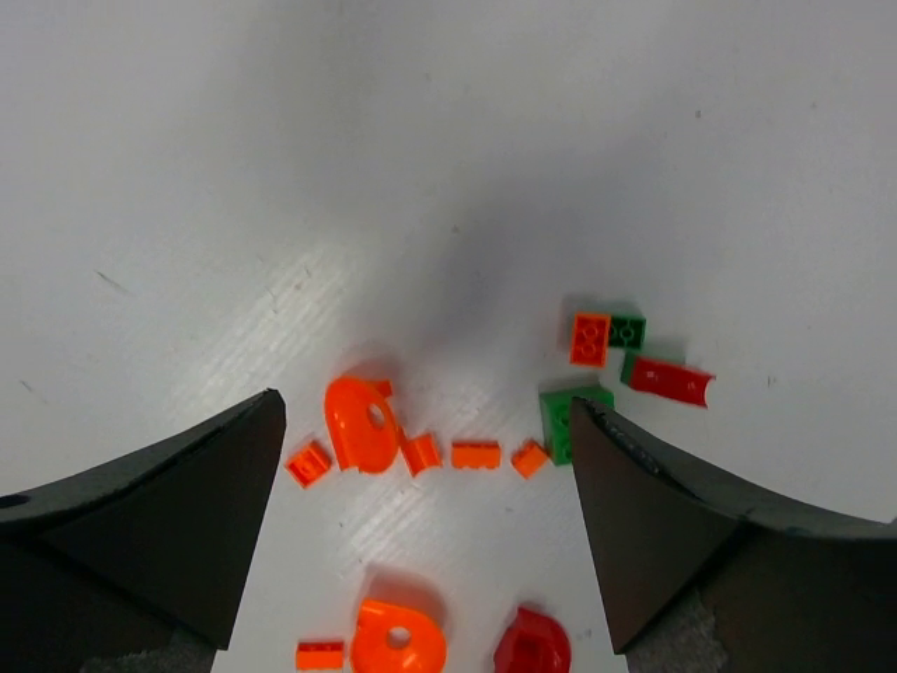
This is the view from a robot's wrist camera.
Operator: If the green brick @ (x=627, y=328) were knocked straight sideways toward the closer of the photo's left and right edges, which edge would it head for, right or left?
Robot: Right.
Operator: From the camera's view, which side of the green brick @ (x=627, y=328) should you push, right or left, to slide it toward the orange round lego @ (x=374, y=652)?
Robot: Right.
